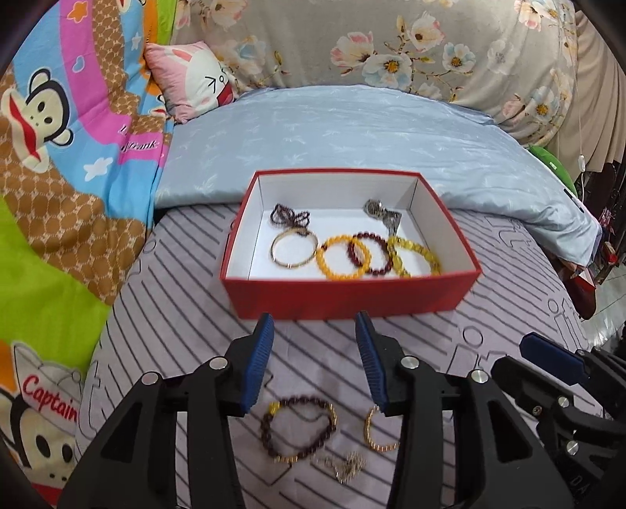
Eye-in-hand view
Question: Is point (227, 305) more in the foreground than point (197, 69)?
Answer: yes

Question: I want to know how far point (420, 104) is from the camera. Use m.
Answer: Somewhere near 0.748 meters.

Question: how far away is point (228, 67) from the camera in this shot
Use m.
Answer: Around 0.747 meters.

Question: Does point (333, 323) fall at a range of less than 0.09 meters from the camera?
Answer: no

